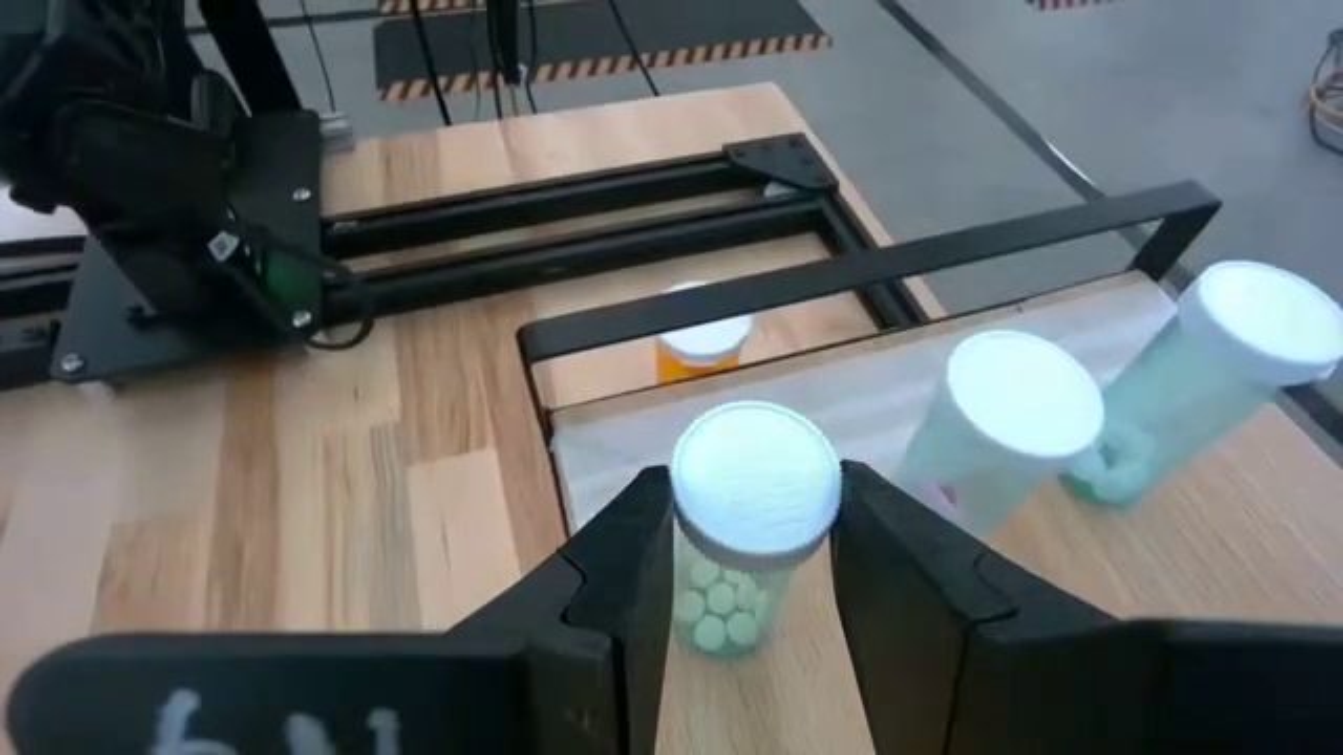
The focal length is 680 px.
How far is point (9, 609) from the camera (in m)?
0.282
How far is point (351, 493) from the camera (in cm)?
32.0
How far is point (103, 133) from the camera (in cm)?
26.7
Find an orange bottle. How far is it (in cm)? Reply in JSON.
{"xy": [697, 349], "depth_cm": 30.1}
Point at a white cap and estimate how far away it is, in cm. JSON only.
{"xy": [752, 458], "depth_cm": 9.9}
